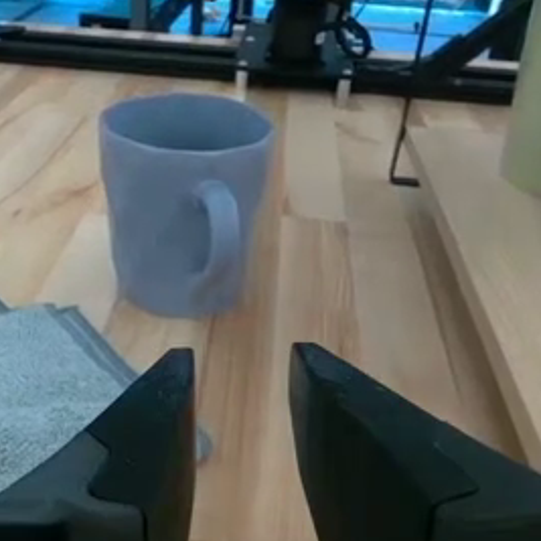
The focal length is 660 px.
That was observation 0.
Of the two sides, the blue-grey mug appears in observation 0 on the left.
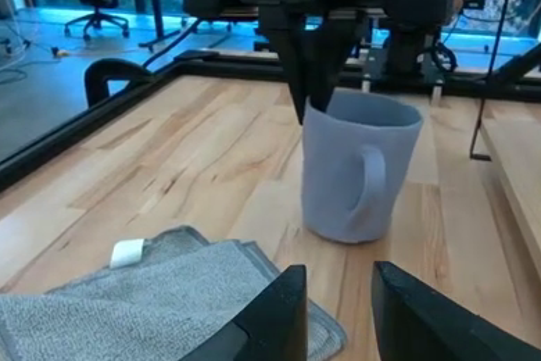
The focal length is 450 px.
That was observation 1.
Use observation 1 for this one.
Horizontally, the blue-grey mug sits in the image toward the right.
